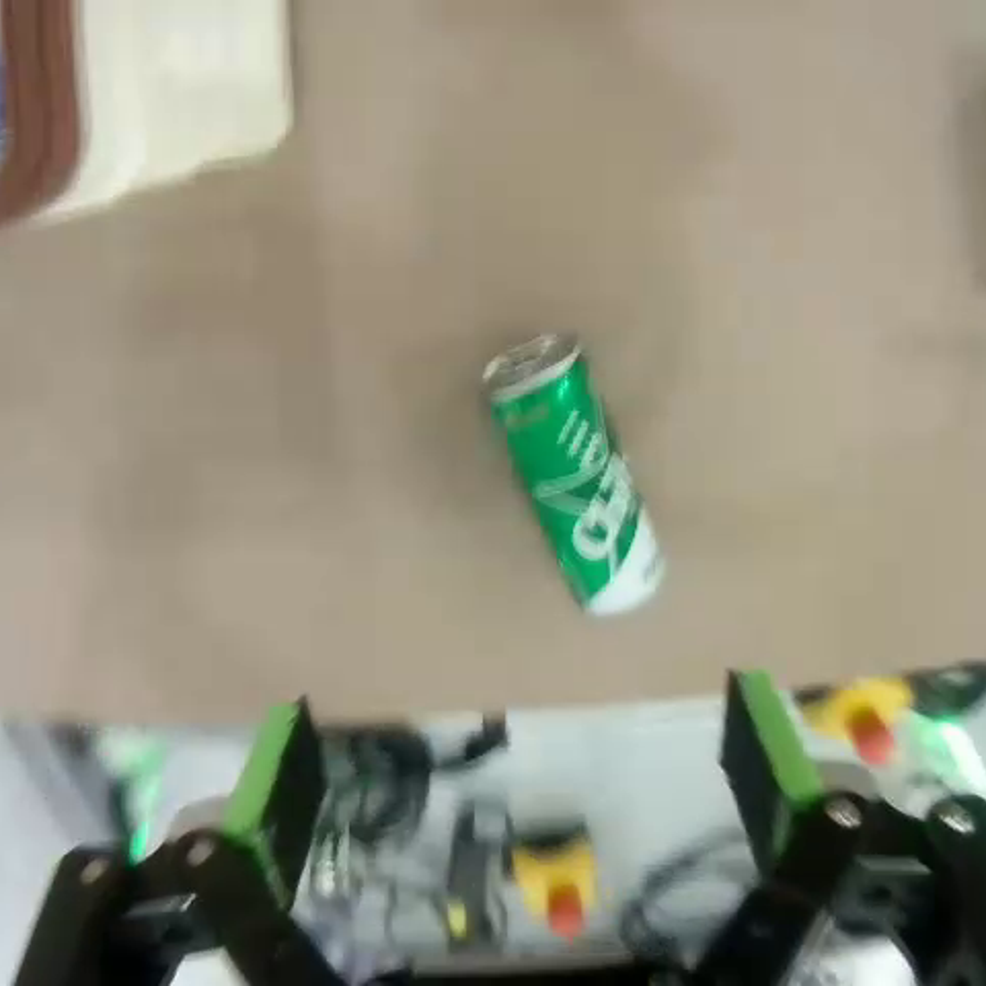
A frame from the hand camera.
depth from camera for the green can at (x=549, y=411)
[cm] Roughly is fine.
approximately 31 cm

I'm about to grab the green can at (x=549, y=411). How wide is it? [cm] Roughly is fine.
approximately 5 cm

